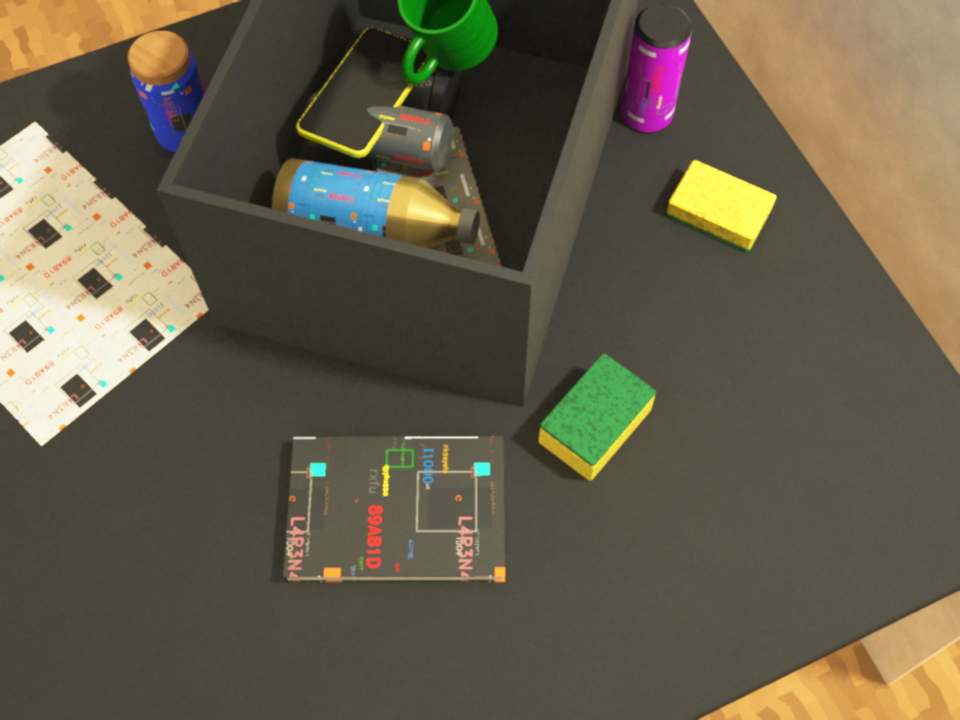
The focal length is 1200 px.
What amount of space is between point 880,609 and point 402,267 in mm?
489

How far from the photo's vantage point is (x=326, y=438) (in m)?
1.05

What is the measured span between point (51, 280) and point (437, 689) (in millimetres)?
536

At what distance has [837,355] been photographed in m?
1.10

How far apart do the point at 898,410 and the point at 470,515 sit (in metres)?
0.40

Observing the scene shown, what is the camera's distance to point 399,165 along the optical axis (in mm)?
1149

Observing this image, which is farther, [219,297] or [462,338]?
[219,297]

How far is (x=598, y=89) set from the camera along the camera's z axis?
3.296 ft

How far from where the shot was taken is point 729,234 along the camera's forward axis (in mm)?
1142

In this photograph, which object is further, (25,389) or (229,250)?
(25,389)

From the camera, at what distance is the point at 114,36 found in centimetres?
228.0

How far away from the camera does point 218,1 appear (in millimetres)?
2318

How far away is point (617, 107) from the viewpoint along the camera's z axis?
1.23 meters

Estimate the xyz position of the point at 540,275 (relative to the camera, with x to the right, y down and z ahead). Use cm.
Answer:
(4.7, -6.6, 93.3)

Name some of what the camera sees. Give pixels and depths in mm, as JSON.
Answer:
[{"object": "jar", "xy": [166, 84], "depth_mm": 1117}, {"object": "bottle", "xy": [372, 203], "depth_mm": 1052}]

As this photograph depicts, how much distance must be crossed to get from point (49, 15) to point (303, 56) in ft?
4.54

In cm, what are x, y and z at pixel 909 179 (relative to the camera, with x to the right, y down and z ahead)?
(42.7, -18.0, 119.3)
